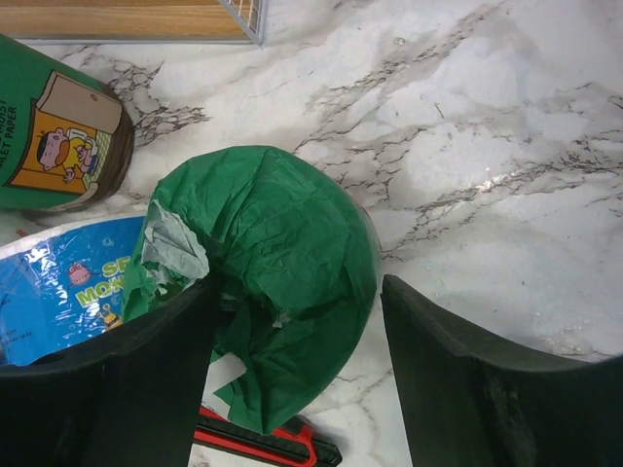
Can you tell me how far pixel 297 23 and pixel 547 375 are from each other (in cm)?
27.3

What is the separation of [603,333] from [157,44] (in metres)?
0.359

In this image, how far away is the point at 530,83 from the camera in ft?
0.754

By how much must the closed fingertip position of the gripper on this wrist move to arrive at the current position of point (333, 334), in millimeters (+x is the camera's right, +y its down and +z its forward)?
(13, 18, -4)

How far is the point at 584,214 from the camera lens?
8.88 inches

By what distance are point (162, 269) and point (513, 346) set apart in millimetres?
115

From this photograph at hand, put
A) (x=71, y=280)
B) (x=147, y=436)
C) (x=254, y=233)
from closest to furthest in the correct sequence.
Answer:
(x=147, y=436)
(x=254, y=233)
(x=71, y=280)

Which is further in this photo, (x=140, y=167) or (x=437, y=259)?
(x=140, y=167)

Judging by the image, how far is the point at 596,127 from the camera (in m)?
0.223

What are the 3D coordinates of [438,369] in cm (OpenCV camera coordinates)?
(2.6, 2.8, 8.1)

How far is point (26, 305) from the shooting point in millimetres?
184

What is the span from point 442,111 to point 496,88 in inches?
1.36

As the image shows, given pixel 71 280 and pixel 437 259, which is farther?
pixel 437 259

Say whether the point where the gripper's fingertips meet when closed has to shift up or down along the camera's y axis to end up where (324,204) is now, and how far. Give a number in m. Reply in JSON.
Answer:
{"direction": "up", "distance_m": 0.031}

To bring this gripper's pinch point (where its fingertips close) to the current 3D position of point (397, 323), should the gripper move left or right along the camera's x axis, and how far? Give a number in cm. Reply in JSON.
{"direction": "right", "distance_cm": 3.2}

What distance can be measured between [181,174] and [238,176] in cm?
2.7

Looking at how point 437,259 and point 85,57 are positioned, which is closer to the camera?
point 437,259

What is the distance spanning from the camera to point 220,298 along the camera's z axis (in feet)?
0.475

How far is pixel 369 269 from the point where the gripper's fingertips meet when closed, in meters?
0.029

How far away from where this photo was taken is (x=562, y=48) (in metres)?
0.225

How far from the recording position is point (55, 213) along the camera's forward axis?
0.989ft

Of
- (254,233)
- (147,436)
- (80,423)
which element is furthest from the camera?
(254,233)

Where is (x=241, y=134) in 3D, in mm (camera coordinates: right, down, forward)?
(-51, -72, 272)

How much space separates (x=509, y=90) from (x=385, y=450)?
24.7 cm

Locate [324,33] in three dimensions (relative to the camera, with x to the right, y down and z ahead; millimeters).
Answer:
(7, -136, 256)

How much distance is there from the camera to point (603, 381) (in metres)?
0.039

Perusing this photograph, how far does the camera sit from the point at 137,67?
0.288m
